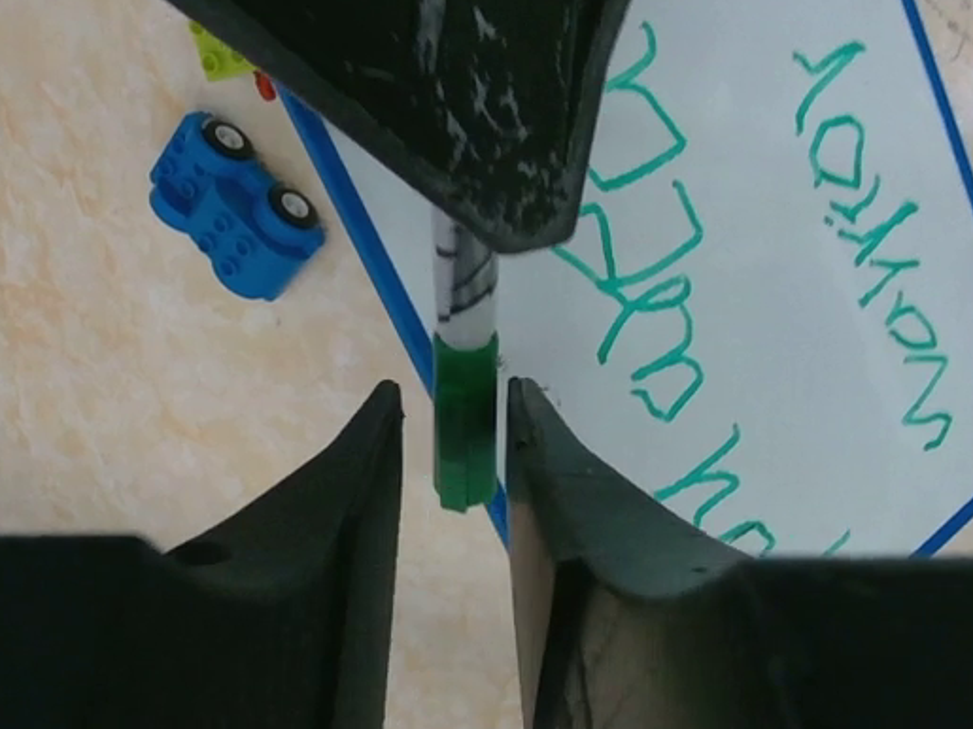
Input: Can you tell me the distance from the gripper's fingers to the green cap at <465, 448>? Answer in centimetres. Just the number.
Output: 1.0
